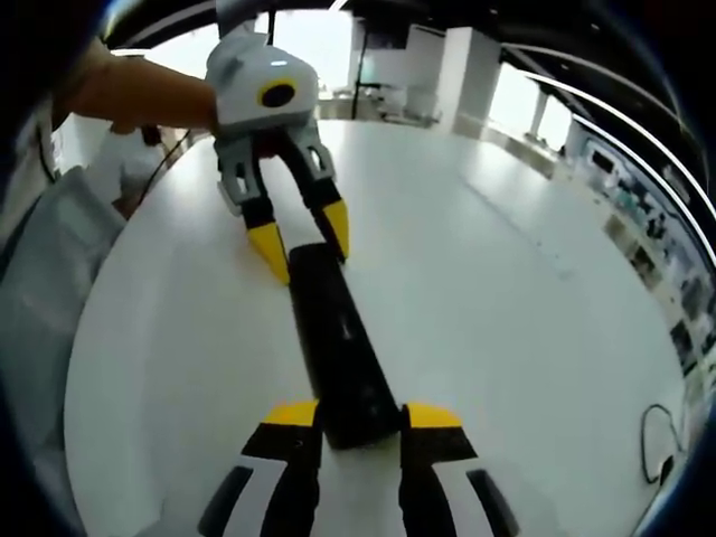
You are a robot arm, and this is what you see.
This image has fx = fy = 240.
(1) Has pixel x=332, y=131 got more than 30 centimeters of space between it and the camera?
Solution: Yes.
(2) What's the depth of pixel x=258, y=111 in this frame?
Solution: 12.1 centimeters.
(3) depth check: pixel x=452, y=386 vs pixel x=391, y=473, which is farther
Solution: Pixel x=452, y=386.
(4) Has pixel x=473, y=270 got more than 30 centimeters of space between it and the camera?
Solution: No.
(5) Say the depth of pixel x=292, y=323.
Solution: 15.7 centimeters.
